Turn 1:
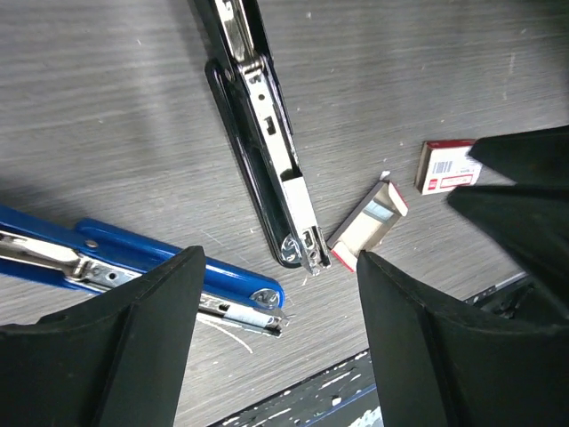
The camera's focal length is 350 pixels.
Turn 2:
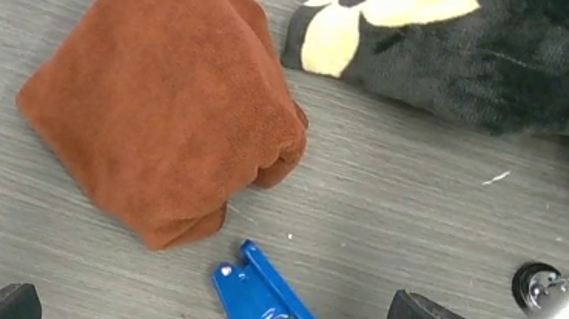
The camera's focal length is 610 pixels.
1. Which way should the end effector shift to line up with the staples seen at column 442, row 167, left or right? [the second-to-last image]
Right.
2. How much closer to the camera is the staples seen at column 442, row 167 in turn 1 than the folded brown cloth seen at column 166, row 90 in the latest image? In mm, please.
48 mm.
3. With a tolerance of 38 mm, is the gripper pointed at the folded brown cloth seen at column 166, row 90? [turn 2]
No.
